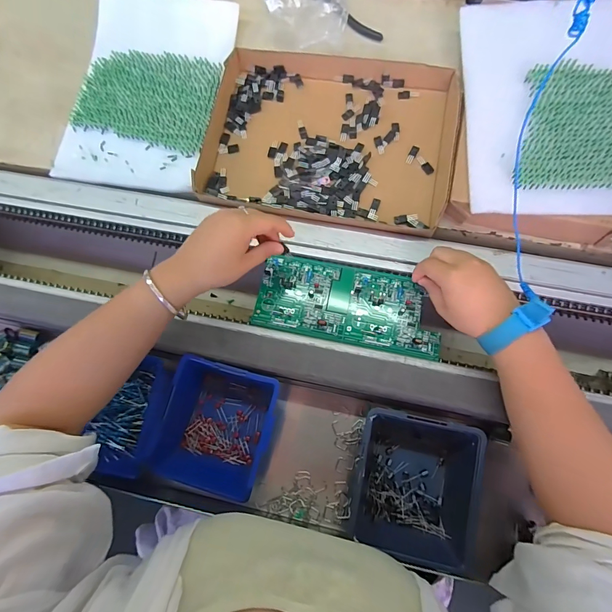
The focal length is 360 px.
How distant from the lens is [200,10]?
1.734 ft

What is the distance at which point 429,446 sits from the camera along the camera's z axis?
1.388 ft

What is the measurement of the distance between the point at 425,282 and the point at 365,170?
17.5 centimetres

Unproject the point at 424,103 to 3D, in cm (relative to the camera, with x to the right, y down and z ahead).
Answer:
(16.2, -27.9, 49.0)

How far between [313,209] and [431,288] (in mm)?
180

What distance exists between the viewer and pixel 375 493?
1.317 ft

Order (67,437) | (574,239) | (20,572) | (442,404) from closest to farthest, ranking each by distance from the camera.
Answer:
(20,572) → (67,437) → (442,404) → (574,239)

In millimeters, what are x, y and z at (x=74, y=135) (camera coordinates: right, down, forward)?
(-339, -249, 512)

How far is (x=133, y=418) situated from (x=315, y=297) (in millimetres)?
268

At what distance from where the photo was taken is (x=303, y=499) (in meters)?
0.41

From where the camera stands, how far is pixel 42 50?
558mm

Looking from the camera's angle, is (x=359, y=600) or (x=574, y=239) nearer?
(x=359, y=600)

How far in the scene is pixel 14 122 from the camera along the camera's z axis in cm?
53.6

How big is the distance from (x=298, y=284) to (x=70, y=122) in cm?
42.2

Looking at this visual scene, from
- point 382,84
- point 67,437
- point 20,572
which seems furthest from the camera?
point 382,84

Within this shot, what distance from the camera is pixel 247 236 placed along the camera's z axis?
0.34m

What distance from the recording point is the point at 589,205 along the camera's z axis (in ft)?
1.39

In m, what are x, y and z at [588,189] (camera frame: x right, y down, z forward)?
(0.331, -0.137, 0.424)

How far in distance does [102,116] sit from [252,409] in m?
0.47

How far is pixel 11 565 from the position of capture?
8.40 inches

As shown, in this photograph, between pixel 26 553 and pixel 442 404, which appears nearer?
pixel 26 553

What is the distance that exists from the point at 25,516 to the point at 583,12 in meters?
0.55
